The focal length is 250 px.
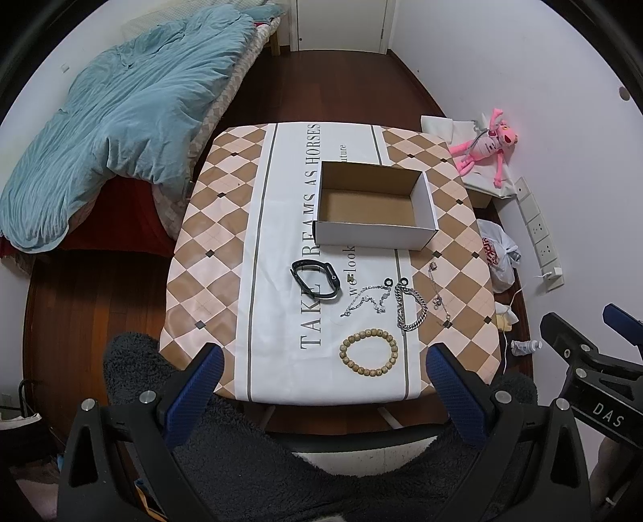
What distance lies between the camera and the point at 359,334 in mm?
341

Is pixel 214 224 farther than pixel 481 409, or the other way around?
pixel 214 224

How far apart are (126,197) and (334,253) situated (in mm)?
529

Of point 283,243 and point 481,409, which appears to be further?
point 283,243

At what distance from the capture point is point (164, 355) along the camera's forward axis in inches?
12.35

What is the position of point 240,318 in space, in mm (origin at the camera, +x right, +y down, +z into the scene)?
(-122, 66, 346)

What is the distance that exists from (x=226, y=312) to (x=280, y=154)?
1.090 ft

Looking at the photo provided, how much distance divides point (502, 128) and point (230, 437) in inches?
46.61

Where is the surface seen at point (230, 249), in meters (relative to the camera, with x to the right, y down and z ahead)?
(-0.152, -0.040, 0.385)

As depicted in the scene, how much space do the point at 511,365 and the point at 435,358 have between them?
0.965 meters

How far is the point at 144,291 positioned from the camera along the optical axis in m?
0.818

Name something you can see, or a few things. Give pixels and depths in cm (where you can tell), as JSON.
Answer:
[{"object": "thick silver chain bracelet", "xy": [410, 309]}, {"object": "wooden bead bracelet", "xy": [369, 351]}, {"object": "empty white cardboard box", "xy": [374, 237], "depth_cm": 35.7}, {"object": "black wristband", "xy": [316, 278], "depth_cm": 37.2}, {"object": "thin silver chain", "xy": [366, 299]}, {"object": "dark fleece-covered chair", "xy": [295, 492]}]

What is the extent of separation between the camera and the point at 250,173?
1.458 ft

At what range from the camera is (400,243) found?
373mm

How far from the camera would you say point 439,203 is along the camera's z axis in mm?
430

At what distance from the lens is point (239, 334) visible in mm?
337

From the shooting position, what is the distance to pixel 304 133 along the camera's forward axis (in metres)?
0.490

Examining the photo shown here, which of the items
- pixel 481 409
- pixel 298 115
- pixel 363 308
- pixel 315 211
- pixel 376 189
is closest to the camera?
pixel 481 409
